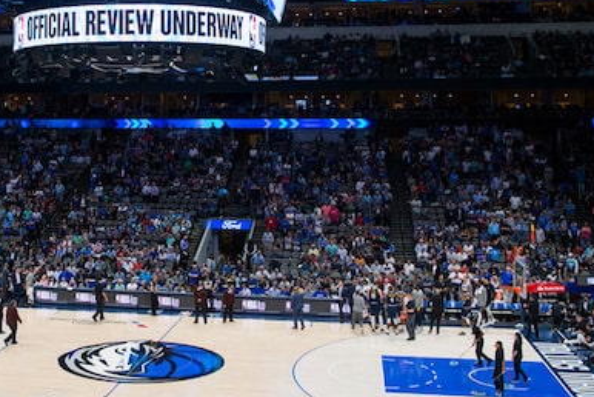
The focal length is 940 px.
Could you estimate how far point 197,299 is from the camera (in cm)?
3104

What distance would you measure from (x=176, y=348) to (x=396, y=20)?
92.3 ft

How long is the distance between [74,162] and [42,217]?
551 cm

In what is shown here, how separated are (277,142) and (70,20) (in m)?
22.9

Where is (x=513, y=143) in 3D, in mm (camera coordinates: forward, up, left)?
(44847, 2567, -9776)

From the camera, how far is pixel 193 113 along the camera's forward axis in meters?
46.4

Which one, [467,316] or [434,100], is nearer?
[467,316]

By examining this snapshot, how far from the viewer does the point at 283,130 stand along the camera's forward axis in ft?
161

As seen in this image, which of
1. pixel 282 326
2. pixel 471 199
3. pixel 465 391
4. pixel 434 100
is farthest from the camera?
pixel 434 100

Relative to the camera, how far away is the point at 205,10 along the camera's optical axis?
84.9ft

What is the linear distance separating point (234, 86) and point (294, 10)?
21.9 feet

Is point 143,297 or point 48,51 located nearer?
point 48,51

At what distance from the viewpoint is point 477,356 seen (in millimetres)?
25597

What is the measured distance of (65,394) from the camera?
865 inches

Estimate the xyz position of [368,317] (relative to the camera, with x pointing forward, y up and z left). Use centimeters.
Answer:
(3106, -375, -221)

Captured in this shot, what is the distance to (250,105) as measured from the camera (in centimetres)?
5031

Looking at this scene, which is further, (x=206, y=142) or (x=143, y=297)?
(x=206, y=142)

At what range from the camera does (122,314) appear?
32301 millimetres

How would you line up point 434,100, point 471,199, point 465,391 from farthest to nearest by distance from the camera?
point 434,100 → point 471,199 → point 465,391

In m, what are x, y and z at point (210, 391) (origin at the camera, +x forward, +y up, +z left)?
(22.63, -4.53, 2.07)

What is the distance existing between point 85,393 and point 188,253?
15.1m

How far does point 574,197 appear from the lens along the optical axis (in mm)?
41378

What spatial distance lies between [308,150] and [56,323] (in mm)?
18191
